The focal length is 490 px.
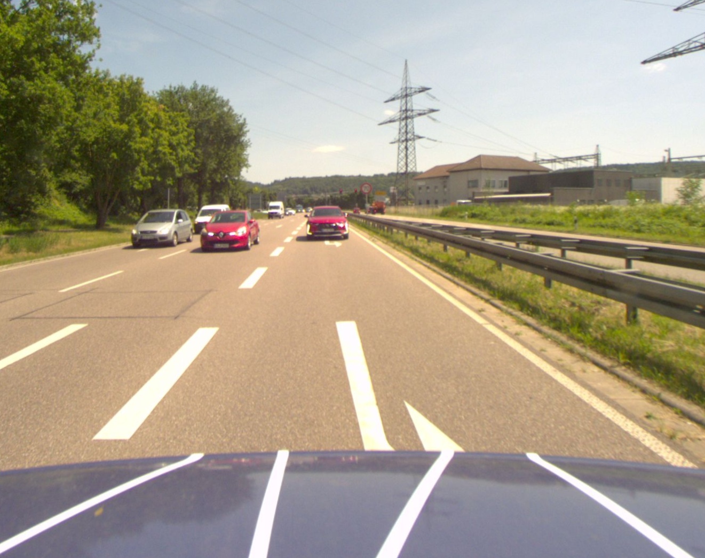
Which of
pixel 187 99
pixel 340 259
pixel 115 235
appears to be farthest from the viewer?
pixel 187 99

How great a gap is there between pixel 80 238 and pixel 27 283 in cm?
1252

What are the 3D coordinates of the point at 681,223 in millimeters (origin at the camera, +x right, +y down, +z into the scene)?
(16516, -3053, 27566)

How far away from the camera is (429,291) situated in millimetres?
9316

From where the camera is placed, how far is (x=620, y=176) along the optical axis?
7944 centimetres

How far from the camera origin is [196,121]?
41230 millimetres

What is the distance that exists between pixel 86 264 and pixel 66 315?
7716 millimetres

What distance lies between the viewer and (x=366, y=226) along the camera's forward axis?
3040 centimetres

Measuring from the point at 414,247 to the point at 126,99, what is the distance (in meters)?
17.9

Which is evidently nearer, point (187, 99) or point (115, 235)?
point (115, 235)

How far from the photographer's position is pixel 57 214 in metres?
37.1

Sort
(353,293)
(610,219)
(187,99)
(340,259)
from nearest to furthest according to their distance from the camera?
(353,293), (340,259), (610,219), (187,99)

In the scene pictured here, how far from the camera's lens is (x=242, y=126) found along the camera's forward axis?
144 ft

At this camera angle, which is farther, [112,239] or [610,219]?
[610,219]

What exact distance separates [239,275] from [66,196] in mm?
41042

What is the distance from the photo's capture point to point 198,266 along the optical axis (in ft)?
43.0

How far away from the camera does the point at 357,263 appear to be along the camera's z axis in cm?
1347

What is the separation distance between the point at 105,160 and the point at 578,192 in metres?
68.3

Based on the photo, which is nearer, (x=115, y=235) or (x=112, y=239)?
(x=112, y=239)

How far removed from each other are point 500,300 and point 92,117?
17.8 metres

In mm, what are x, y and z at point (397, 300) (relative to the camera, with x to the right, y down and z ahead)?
(655, 324, 8464)

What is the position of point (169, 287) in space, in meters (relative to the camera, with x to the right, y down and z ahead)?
(-3.94, 0.20, 9.94)

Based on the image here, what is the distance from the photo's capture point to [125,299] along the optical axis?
8.76 meters
